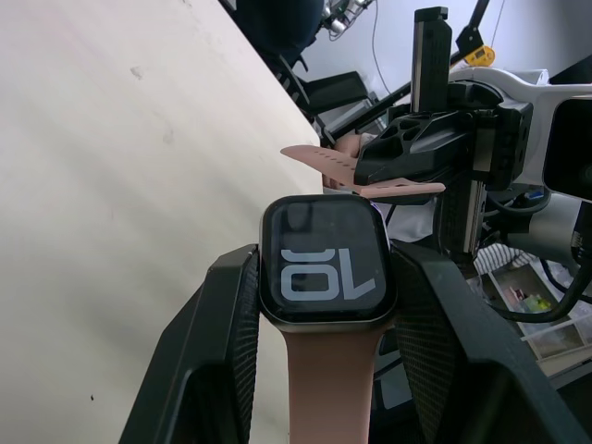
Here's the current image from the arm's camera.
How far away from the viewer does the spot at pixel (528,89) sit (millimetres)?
164 millimetres.
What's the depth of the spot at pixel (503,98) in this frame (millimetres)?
164 millimetres.
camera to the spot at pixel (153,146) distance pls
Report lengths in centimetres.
23.7 centimetres.
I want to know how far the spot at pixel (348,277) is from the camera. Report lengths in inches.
3.5 inches.
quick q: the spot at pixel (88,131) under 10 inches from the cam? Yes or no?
Yes.
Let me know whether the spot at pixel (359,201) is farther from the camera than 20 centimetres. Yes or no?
No.
